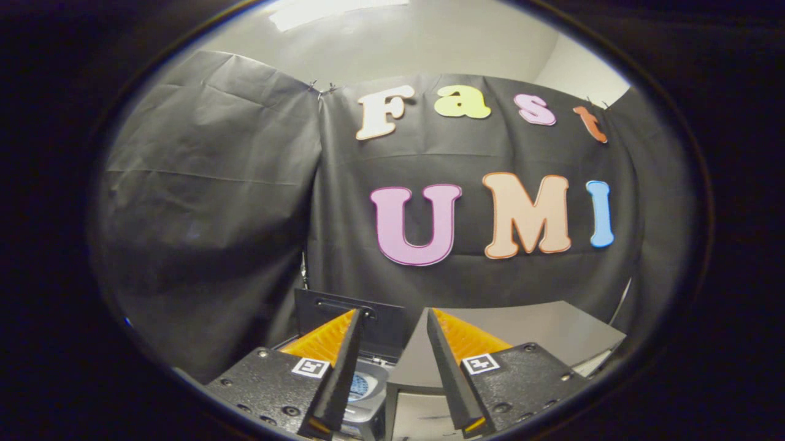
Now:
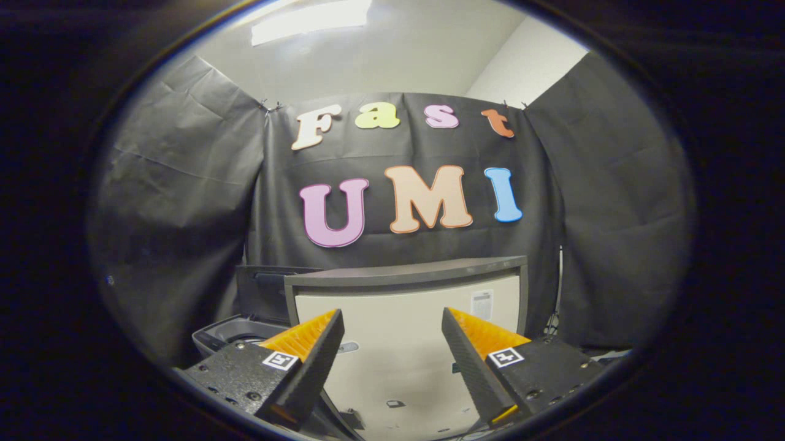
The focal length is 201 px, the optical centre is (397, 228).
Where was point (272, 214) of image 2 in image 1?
[337, 219]
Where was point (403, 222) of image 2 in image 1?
[501, 245]
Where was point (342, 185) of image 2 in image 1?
[427, 191]
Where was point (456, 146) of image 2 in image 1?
[557, 149]
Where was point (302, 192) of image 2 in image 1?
[373, 195]
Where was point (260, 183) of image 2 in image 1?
[320, 180]
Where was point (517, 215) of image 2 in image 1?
[609, 239]
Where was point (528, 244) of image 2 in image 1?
[612, 274]
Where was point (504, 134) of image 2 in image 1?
[599, 138]
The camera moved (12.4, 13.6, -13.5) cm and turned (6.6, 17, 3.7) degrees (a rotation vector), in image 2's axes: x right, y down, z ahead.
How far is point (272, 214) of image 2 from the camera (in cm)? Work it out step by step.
In image 1: (337, 219)
Lens distortion: too large to triangulate
Depth ≈ 76.4 cm
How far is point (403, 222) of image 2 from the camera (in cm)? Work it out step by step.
In image 1: (501, 245)
Lens distortion: too large to triangulate
Depth ≈ 75.1 cm
